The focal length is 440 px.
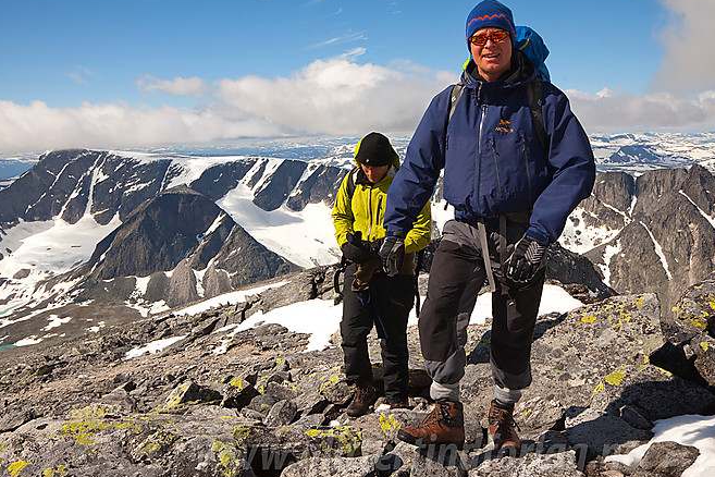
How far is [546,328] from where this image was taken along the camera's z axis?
9.60 meters

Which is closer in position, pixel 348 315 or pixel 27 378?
pixel 348 315

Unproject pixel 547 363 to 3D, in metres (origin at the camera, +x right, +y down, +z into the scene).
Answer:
(3.49, 2.33, 8.34)

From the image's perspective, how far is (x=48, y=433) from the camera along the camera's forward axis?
4670 millimetres

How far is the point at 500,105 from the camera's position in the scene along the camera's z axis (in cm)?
501

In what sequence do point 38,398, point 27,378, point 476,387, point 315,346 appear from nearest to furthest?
1. point 476,387
2. point 315,346
3. point 38,398
4. point 27,378

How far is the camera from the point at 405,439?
5.70 metres

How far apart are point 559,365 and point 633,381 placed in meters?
1.32

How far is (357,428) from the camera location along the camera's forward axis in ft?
22.0

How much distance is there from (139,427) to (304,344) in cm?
1095

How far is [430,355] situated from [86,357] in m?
29.9

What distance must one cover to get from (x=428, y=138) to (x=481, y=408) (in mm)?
4683

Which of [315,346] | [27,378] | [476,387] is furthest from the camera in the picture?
[27,378]

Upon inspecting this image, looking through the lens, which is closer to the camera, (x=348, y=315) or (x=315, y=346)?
(x=348, y=315)

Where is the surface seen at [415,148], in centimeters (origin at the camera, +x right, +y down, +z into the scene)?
(68, -109, 550)

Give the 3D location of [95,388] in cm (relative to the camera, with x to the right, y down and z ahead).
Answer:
(-1094, 625, 1699)

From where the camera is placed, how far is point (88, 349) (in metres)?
32.1

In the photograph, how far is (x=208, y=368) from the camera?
50.4 feet

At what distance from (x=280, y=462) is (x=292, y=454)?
0.19 m

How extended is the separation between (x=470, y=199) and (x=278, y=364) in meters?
9.24

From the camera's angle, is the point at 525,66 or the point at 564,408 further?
the point at 564,408

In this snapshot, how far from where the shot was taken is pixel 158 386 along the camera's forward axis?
14335 mm

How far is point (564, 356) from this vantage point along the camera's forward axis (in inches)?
330
